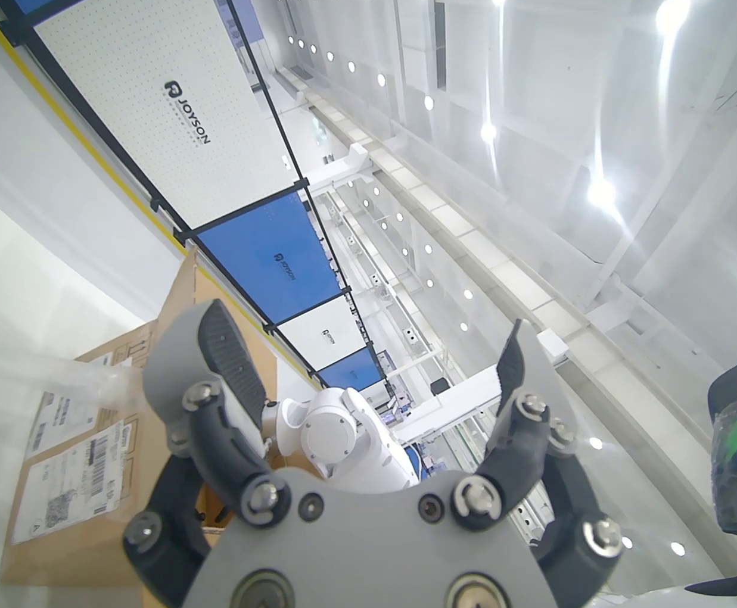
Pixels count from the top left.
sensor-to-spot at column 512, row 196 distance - 17.5 ft
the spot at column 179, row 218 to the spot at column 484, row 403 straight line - 19.8 ft
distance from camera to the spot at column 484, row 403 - 19.3 ft
